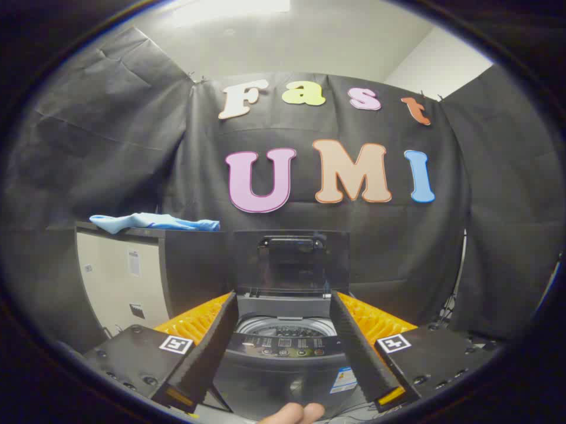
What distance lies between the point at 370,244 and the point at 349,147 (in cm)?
48.8

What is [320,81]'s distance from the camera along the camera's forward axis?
0.83m

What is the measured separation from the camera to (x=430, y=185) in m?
0.72

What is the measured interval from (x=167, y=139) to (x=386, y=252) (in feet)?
3.75

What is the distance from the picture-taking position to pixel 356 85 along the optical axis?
813mm

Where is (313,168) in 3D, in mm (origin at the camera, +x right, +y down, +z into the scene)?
(125, -210, 778)

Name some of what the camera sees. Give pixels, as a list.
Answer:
- grey top-loading washing machine (285, 365)
- pale cabinet (122, 282)

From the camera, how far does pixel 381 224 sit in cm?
72.8

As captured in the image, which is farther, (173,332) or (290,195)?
(290,195)

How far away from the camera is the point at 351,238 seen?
73.7cm

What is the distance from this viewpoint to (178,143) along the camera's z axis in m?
0.80

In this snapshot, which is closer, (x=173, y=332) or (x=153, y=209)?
(x=173, y=332)

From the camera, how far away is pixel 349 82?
0.82m

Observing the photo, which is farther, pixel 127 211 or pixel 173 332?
pixel 127 211

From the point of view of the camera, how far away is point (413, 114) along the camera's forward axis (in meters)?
0.76

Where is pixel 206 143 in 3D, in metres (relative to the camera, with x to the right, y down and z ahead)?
(-0.377, -0.391, 0.847)

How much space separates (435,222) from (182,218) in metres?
1.18

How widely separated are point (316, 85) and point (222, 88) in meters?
0.56
